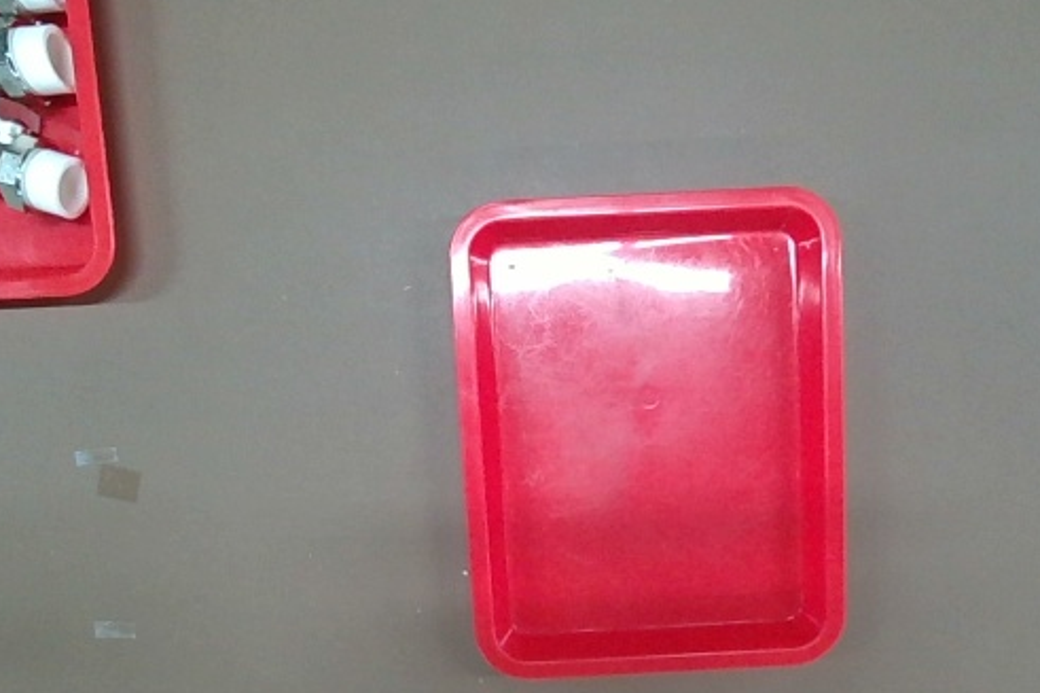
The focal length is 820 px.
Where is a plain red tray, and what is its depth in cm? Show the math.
Location: (649, 338)
Edge pixels: (642, 196), (668, 668)
Size in the image = √((668 − 642)² + (668 − 196)²) = 473 px
Actual size ≈ 32.9 cm
Distance = focal length × actual size ÷ size in the image = 820 × 32.9 ÷ 473 = 57.0 cm
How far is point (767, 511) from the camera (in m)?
0.60
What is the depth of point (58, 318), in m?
0.58
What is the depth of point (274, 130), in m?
0.57
